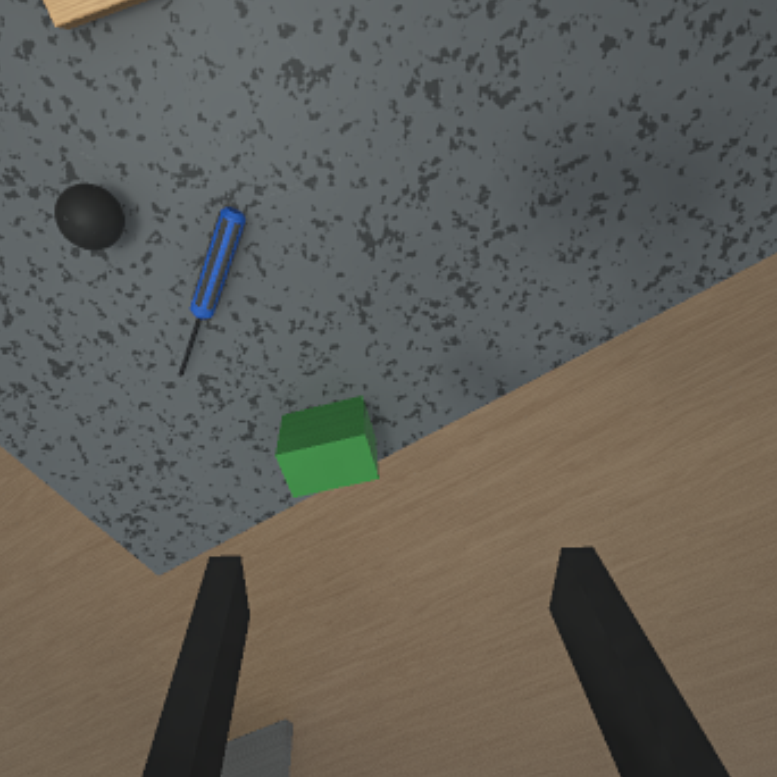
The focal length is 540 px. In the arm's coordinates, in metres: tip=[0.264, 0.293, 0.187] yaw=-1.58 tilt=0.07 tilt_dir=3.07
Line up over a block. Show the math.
Block: at (328, 446)
Spot straight below the gripper: (361, 241)
Offset right in the picture: about -0.028 m
Offset up in the picture: about -0.129 m
Picture right, in the arm's axes = (cos(yaw), sin(yaw)) = (cos(-1.58), sin(-1.58)) = (-0.009, -1.000)
Picture up, in the arm's axes = (-sin(yaw), cos(yaw)) = (1.000, -0.009)
Move = offset right * picture right + offset up * picture up = -0.028 * (-0.009, -1.000) + (-0.129) * (1.000, -0.009) = (-0.129, 0.029) m
New position = tip + move = (0.264, 0.293) + (-0.129, 0.029) = (0.135, 0.322) m
Distance to move = sqrt((-0.129)^2 + 0.029^2) = 0.132 m
Lined up to begin with (within 0.02 m)? 0.132 >= 0.02, so no
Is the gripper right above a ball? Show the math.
Ball: at (89, 216)
Spot straight below the gripper: (361, 241)
Offset right in the picture: about -0.161 m
Offset up in the picture: about 0.030 m
Picture right, in the arm's axes = (cos(yaw), sin(yaw)) = (cos(-1.58), sin(-1.58)) = (-0.009, -1.000)
Picture up, in the arm's axes = (-sin(yaw), cos(yaw)) = (1.000, -0.009)
Move = offset right * picture right + offset up * picture up = -0.161 * (-0.009, -1.000) + 0.030 * (1.000, -0.009) = (0.031, 0.161) m
New position = tip + move = (0.264, 0.293) + (0.031, 0.161) = (0.295, 0.454) m
Distance to move = sqrt(0.031^2 + 0.161^2) = 0.164 m
Lined up (within 0.02 m)? 0.164 >= 0.02, so no
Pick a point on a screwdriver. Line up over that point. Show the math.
Screwdriver: at (214, 271)
Spot straight below the gripper: (361, 241)
Offset right in the picture: about -0.098 m
Offset up in the picture: about -0.012 m
Picture right, in the arm's axes = (cos(yaw), sin(yaw)) = (cos(-1.58), sin(-1.58)) = (-0.009, -1.000)
Picture up, in the arm's axes = (-sin(yaw), cos(yaw)) = (1.000, -0.009)
Move = offset right * picture right + offset up * picture up = -0.098 * (-0.009, -1.000) + (-0.012) * (1.000, -0.009) = (-0.011, 0.098) m
New position = tip + move = (0.264, 0.293) + (-0.011, 0.098) = (0.253, 0.391) m
Distance to move = sqrt((-0.011)^2 + 0.098^2) = 0.099 m
Lined up to begin with (within 0.02 m)? 0.099 >= 0.02, so no
